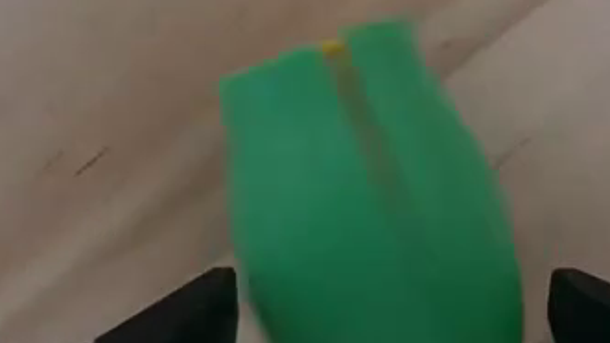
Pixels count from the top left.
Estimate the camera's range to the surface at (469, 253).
0.102 metres
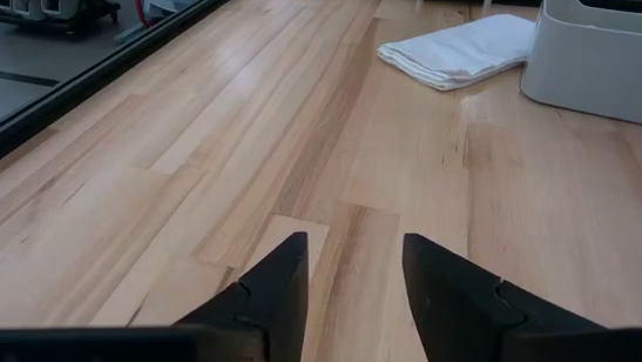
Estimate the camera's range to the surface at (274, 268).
0.081 metres
